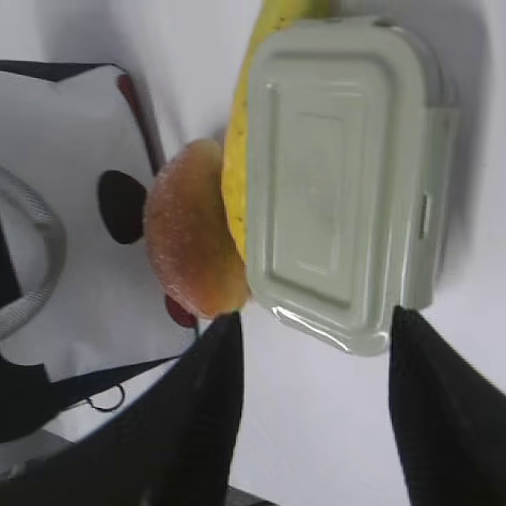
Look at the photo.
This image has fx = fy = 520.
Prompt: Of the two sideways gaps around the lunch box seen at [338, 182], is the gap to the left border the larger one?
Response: yes

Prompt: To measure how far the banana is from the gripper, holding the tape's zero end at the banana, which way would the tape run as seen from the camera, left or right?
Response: right

